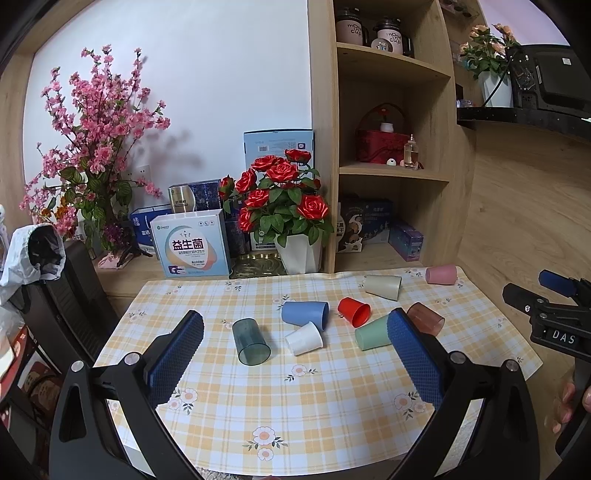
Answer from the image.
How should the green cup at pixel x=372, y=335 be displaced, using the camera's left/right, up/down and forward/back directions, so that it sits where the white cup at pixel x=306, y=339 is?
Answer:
left: 5.7 inches; down: 0.0 inches; forward: 0.2 inches
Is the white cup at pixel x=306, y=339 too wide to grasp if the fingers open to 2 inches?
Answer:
yep
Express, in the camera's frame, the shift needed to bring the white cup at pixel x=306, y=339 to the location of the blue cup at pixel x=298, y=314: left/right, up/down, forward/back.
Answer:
left: 0.6 inches; up: 1.4 inches; forward: 2.9 inches
